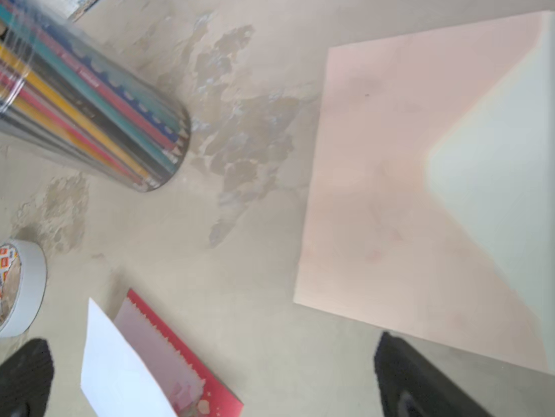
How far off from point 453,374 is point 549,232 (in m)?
0.074

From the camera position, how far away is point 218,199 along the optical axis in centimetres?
25.1

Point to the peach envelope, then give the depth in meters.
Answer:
(391, 184), 0.207 meters

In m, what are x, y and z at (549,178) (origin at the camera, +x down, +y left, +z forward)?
(-0.015, -0.123, 0.182)

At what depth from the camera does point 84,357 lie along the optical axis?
25.5 cm

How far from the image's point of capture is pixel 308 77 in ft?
0.790

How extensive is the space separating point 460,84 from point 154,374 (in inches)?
10.22

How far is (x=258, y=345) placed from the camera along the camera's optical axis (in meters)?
0.219

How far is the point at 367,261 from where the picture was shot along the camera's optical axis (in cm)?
20.5

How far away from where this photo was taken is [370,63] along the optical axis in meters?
0.225

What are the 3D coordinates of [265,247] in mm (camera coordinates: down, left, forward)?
(23, 10, 230)

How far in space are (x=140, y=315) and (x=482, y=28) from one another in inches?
11.18

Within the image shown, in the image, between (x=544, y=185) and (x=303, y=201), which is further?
(x=303, y=201)

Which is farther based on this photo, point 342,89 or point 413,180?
point 342,89

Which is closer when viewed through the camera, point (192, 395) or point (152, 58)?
point (192, 395)

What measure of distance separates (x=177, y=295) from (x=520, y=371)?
0.623 ft

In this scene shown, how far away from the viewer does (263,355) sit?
0.713ft

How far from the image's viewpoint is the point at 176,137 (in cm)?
25.7

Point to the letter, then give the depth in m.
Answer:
[151, 383], 0.203 m
